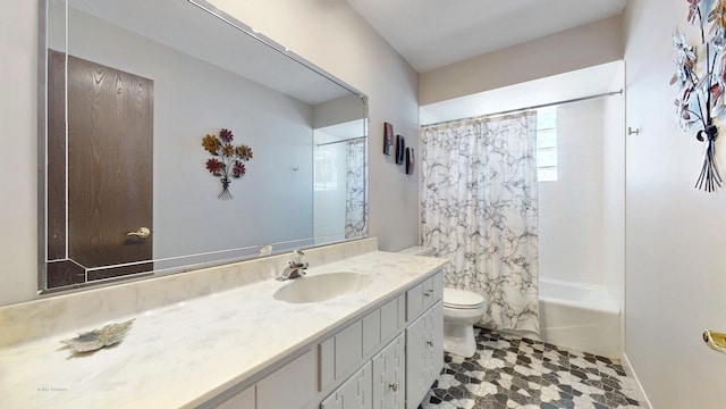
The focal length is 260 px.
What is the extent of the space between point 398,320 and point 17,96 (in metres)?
1.41

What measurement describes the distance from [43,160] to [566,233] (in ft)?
12.0

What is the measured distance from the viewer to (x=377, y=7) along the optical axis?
1788 millimetres

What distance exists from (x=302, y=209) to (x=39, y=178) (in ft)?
3.14

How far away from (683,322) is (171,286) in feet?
6.35

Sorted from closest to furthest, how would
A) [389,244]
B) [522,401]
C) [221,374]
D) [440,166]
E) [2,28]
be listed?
[221,374] < [2,28] < [522,401] < [389,244] < [440,166]

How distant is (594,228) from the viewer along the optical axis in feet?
8.60

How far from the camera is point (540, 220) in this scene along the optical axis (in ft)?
9.43

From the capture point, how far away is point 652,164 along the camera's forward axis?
1.34m

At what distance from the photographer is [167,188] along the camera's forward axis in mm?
953

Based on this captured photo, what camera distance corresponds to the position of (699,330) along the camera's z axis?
36.9 inches

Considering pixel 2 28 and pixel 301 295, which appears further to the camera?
pixel 301 295

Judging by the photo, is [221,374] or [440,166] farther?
[440,166]

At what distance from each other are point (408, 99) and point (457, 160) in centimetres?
75

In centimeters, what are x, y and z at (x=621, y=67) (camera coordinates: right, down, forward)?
(181, -96, 185)

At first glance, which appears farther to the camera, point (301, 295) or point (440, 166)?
point (440, 166)

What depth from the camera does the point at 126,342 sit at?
66cm

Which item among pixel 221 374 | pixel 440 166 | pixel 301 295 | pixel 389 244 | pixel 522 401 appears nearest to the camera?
pixel 221 374

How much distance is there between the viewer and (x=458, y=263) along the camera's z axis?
2533mm

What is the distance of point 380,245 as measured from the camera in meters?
2.08

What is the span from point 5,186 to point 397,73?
2.31 metres

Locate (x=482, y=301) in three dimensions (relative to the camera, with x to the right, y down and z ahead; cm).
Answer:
(89, 72, 197)

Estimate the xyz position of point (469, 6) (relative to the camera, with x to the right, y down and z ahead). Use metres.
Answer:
(0.71, -1.32, 1.76)
